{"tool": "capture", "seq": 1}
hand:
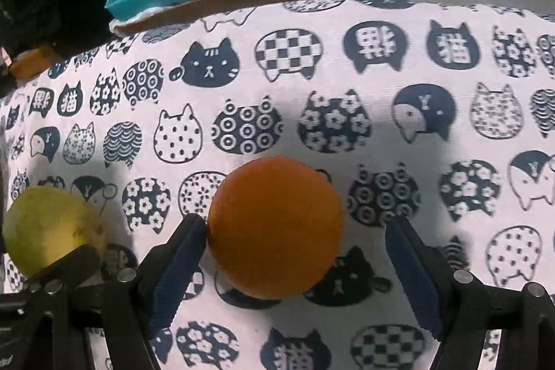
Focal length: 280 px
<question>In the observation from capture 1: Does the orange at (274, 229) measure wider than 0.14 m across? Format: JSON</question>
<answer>{"answer": false}</answer>
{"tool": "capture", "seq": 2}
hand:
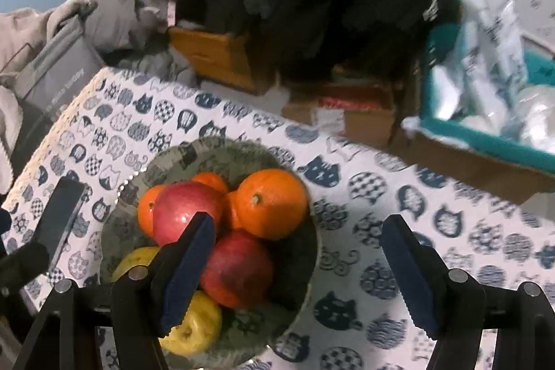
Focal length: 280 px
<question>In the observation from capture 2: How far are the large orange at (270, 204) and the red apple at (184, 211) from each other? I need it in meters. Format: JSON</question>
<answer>{"answer_m": 0.069}</answer>
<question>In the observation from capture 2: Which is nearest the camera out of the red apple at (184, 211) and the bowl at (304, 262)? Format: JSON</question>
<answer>{"answer": "red apple"}</answer>
